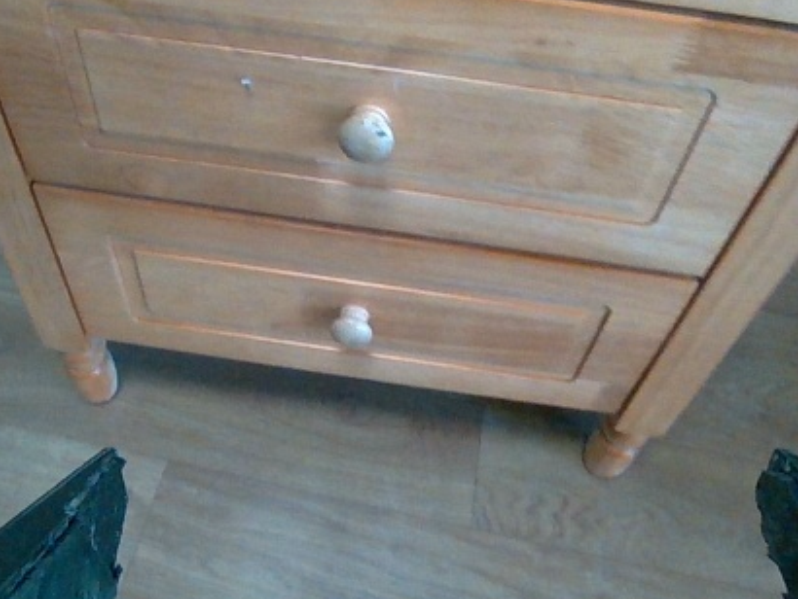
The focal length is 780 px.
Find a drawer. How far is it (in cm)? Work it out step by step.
Position in the image: (222, 284)
Opposite edges: (62, 260), (657, 348)
Apparent span = sqrt((657 - 62)^2 + (348 - 260)^2) = 601 px
Actual span ≈ 36.7 cm
Distance from the camera = focal length * actual span / apparent span = 780 * 36.7 / 601 = 47.6 cm
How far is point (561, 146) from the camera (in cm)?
35.6
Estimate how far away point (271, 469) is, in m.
0.602
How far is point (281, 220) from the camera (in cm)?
42.1
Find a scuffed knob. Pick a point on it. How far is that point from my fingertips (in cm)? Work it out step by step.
Where the fingertips would meet: at (426, 469), depth ≈ 10.0 cm
Scuffed knob: at (366, 135), depth ≈ 34.4 cm
Ahead = object depth - fingertip depth = 34.4 - 10.0 = 24.4 cm
Right of the fingertips ≈ -0.7 cm
Down from the fingertips ≈ -9.3 cm
Straight-line distance = sqrt(ahead^2 + right^2 + down^2) = sqrt(24.4^2 + (-0.7)^2 + (-9.3)^2) = 26.1 cm
